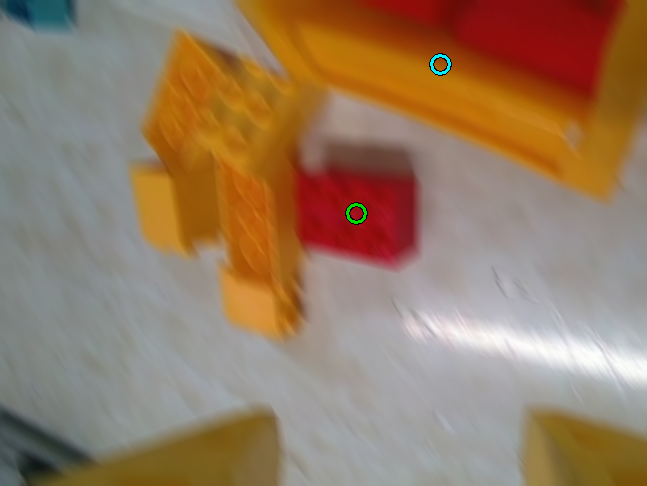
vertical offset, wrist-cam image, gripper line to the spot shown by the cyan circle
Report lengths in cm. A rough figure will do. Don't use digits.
Up five centimetres.
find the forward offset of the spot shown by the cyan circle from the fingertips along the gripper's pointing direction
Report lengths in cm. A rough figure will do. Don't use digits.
Nine centimetres.
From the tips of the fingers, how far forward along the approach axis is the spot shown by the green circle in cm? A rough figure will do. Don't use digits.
Thirteen centimetres.
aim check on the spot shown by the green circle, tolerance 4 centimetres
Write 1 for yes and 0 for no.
1
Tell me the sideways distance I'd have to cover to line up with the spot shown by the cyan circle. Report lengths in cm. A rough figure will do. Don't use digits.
Right one centimetre.
